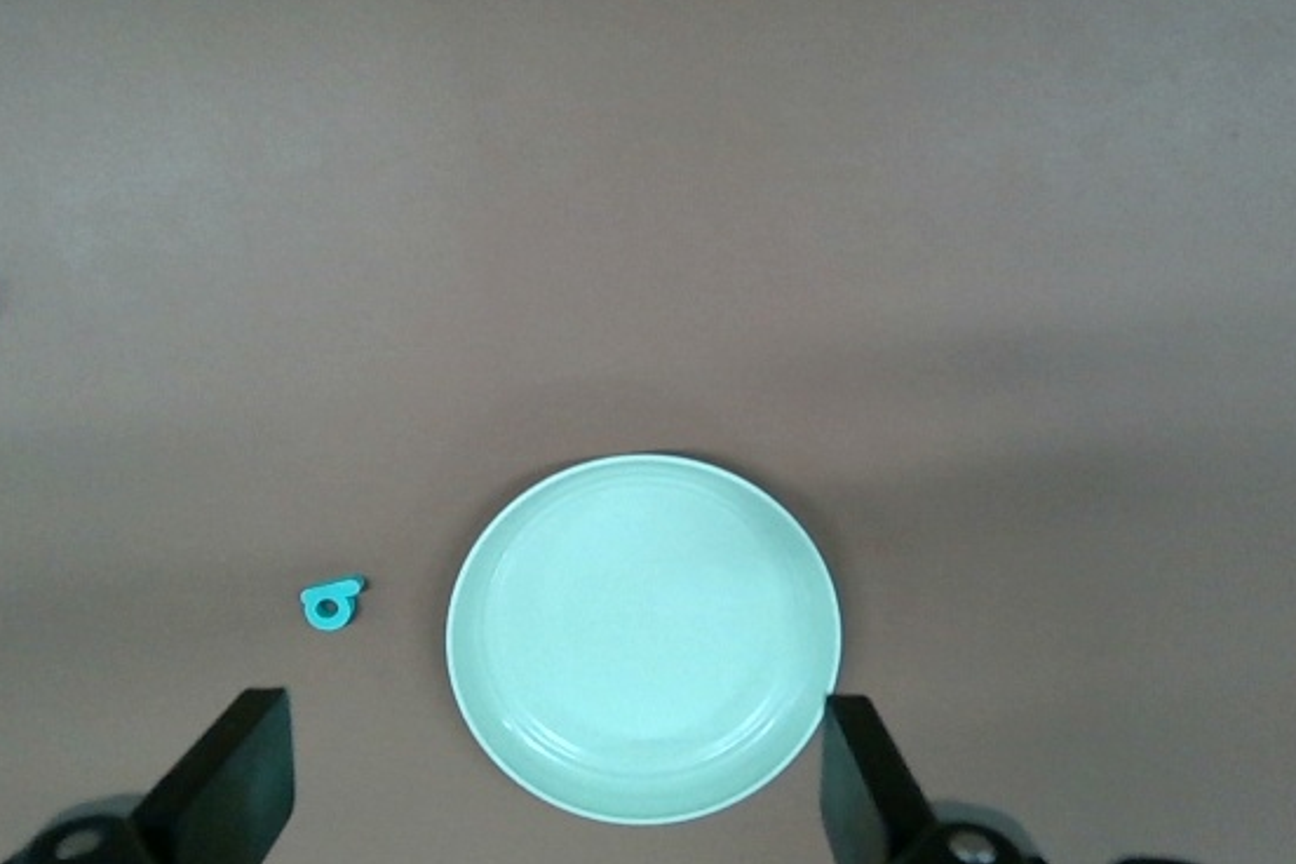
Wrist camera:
- Quick check: width of the blue plate? I need it in meters. Leave out the unit.
= 0.197
- How far does the camera sit from the blue plate? I need it in meters. Leave out the unit.
= 0.476
